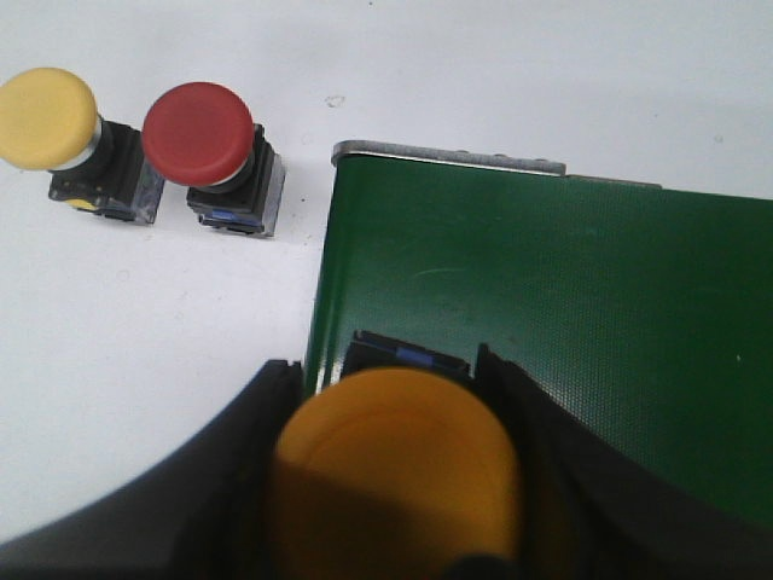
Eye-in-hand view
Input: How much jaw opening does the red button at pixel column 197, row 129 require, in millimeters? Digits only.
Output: 38
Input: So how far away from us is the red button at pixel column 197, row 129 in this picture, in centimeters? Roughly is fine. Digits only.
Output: 21
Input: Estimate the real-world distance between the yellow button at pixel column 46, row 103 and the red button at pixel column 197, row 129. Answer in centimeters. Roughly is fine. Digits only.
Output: 6
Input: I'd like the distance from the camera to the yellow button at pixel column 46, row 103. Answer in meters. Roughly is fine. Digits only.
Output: 0.21
